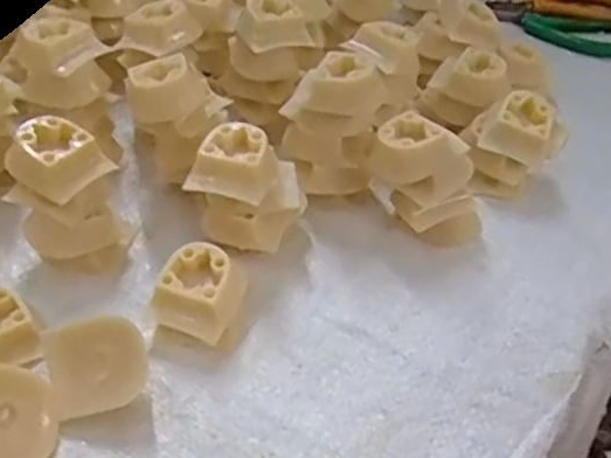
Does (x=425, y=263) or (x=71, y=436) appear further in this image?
(x=425, y=263)

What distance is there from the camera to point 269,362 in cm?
34.6

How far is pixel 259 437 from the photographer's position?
317mm

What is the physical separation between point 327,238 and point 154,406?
0.432 ft

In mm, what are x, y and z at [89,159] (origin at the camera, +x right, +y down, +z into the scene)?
(-105, -34, 366)

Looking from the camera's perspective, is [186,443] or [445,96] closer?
[186,443]

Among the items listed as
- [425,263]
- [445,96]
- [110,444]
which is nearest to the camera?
[110,444]

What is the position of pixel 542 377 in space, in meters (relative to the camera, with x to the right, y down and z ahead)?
(0.109, 0.068, 0.341)

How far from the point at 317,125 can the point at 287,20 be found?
73mm

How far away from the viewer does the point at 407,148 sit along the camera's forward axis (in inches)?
14.65

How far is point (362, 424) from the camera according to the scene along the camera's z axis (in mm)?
322

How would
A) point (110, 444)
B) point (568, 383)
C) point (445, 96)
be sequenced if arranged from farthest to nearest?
point (445, 96), point (568, 383), point (110, 444)

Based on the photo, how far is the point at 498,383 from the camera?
338mm

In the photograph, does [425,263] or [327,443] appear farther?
[425,263]

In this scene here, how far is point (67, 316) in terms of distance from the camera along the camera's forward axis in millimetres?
364

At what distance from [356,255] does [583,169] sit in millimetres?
162

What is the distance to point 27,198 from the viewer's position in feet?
1.185

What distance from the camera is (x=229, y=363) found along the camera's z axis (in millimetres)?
345

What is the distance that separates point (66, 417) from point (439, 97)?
0.287m

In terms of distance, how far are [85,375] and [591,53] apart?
438mm

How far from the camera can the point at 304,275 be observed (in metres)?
0.385

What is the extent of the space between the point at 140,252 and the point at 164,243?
17 millimetres

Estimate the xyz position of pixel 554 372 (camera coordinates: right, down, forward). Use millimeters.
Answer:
(115, 66, 345)
